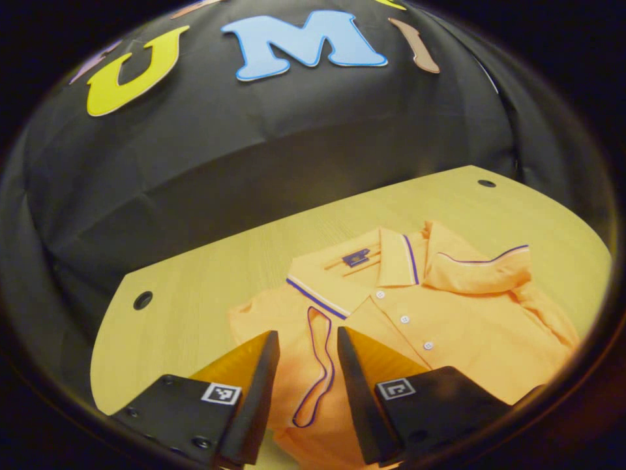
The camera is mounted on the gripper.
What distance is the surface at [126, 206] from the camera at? 0.367 m.
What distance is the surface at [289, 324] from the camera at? 0.207 m.
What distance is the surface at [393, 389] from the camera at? 0.057 m.
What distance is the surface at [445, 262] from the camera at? 0.198 m.
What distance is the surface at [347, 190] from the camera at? 0.480 m.
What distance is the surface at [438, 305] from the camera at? 0.174 m.
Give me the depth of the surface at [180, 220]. 0.425 m.
